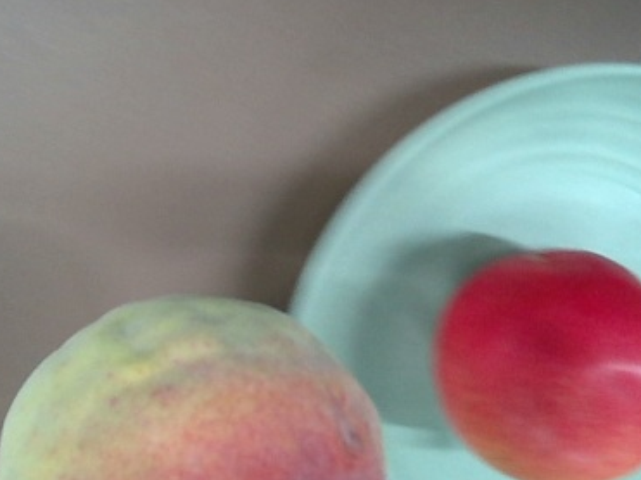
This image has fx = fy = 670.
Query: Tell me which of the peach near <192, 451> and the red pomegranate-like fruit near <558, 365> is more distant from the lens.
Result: red pomegranate-like fruit
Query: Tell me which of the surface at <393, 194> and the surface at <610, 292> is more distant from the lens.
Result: surface at <393, 194>
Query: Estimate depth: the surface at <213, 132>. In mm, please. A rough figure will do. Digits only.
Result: 240
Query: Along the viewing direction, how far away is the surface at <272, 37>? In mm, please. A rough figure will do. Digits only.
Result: 239
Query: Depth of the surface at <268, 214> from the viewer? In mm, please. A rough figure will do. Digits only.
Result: 250
